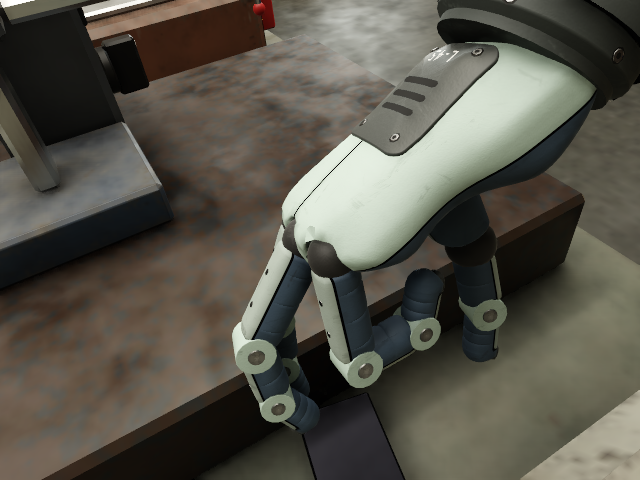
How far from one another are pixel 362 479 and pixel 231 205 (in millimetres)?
180

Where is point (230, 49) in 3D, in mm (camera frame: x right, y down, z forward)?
(-109, -232, 595)

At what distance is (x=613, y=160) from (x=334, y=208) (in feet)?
6.73

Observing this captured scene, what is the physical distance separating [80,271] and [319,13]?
3.44 metres

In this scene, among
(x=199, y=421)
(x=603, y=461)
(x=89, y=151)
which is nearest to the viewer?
(x=603, y=461)

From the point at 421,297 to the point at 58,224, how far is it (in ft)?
0.72

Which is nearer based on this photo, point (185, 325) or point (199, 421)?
point (199, 421)

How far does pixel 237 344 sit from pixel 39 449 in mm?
118

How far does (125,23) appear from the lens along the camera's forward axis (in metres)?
0.53

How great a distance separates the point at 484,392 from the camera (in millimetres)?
271

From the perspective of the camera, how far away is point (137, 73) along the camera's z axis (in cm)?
39.8

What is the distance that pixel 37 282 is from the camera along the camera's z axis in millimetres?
284

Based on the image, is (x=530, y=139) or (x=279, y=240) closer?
(x=530, y=139)

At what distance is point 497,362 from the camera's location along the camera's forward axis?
0.28 m

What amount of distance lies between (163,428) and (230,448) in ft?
0.16

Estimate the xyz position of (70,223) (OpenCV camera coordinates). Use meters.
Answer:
(-0.142, -0.009, 0.277)

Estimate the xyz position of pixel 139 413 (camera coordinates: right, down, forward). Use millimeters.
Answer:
(-80, 77, 216)

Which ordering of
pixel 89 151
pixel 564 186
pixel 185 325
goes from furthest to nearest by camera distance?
pixel 89 151 > pixel 564 186 > pixel 185 325

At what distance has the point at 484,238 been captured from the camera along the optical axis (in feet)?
0.57

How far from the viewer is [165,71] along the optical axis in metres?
0.57

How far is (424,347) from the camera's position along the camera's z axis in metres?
0.16

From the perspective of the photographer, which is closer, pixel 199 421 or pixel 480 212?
pixel 480 212

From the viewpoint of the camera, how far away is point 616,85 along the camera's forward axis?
0.13 meters
